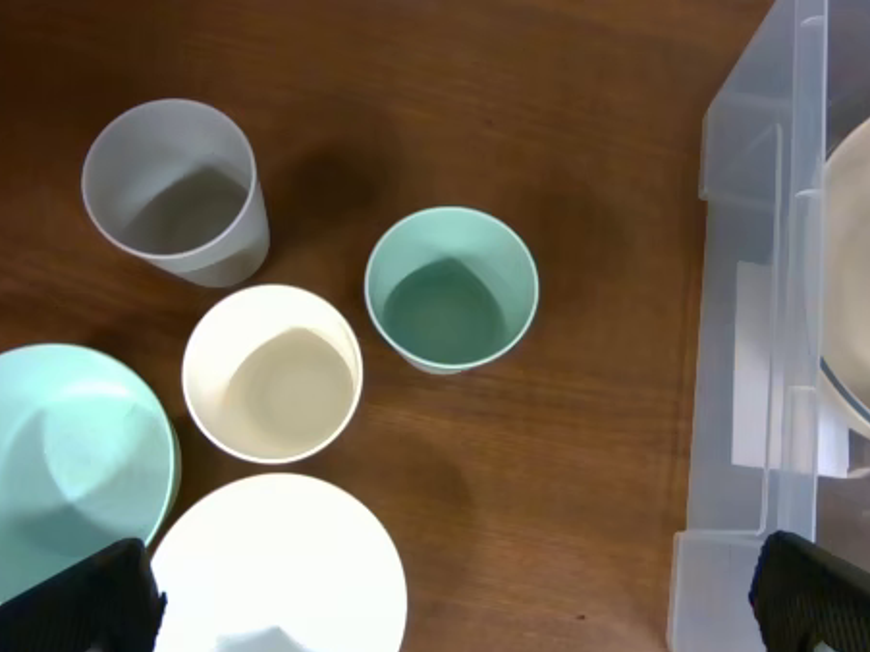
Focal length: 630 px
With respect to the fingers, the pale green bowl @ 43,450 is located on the left.
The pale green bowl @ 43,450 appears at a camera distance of 330 mm.
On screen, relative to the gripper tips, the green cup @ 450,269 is higher.
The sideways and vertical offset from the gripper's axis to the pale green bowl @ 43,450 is 223 mm to the left and 121 mm down.
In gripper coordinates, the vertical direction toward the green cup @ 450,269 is down.
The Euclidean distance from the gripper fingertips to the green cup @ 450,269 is 270 mm.
